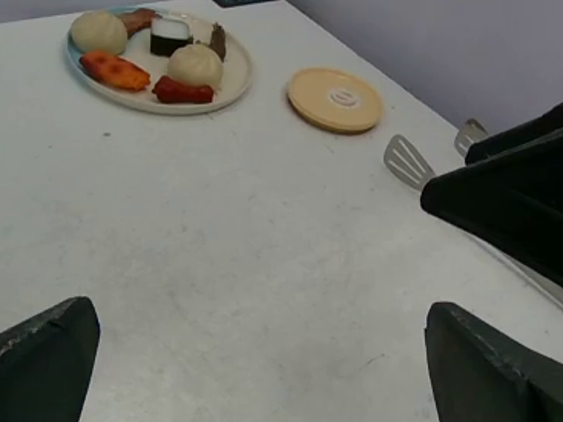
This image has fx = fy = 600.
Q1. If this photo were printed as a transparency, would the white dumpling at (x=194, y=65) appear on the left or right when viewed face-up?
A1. Left

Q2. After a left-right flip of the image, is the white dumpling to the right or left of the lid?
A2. Right

